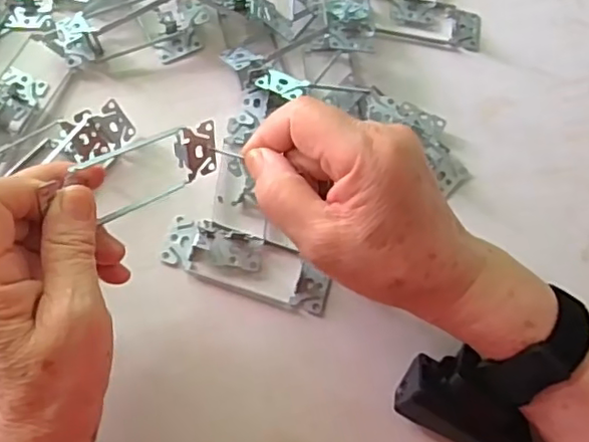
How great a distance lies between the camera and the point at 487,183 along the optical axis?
1.406 feet

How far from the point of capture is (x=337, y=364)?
373 millimetres

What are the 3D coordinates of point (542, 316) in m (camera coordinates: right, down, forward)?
(0.118, 0.045, 0.310)

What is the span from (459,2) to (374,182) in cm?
25.5

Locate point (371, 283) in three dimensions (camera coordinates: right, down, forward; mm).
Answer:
(35, 29, 296)

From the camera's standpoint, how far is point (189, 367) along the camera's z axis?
358mm

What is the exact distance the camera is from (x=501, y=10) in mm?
471

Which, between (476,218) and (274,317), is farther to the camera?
(476,218)

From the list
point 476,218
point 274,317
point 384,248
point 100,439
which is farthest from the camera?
point 476,218

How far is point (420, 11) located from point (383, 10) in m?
0.027

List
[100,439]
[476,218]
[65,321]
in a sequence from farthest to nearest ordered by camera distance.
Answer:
[476,218]
[100,439]
[65,321]

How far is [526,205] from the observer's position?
42.5 cm

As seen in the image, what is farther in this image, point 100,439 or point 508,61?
point 508,61

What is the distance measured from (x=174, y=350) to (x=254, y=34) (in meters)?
0.231

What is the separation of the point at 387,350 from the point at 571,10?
30.3cm

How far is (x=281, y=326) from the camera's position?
374 mm

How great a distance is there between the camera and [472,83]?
44.9 centimetres

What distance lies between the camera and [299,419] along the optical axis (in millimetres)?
360

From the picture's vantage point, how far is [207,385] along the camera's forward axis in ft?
1.171

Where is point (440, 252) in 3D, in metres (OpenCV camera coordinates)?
(0.068, 0.014, 0.296)

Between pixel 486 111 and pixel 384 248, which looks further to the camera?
pixel 486 111

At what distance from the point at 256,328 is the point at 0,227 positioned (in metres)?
0.170

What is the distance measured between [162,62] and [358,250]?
0.223 m
